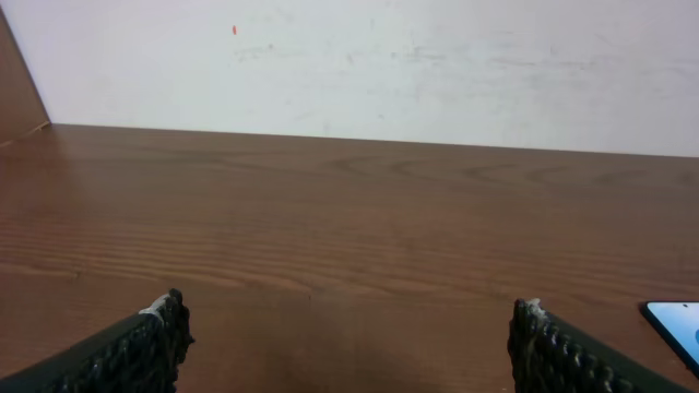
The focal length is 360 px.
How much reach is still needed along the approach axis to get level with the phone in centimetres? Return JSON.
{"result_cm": 15.3}
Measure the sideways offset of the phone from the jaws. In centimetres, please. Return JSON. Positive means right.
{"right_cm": 27.0}
